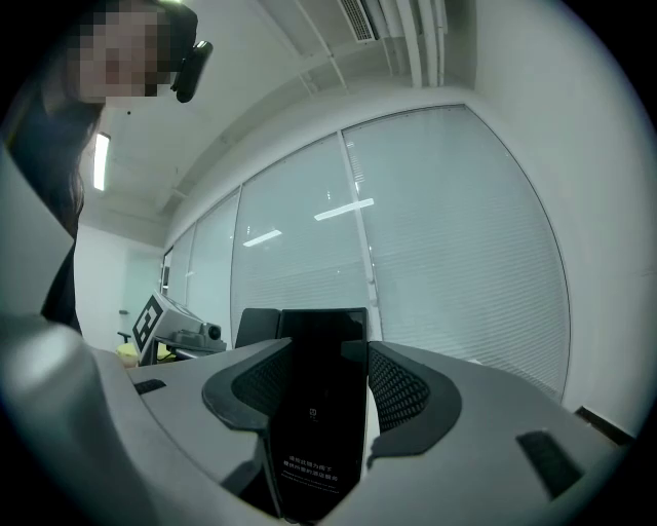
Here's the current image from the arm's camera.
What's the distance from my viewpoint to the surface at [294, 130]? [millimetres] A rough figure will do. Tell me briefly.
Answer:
I'd say 1218 millimeters.
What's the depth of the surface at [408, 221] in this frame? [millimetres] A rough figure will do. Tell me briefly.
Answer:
690 millimeters from the camera.
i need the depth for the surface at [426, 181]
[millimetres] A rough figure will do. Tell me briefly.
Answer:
It's roughly 680 millimeters from the lens.
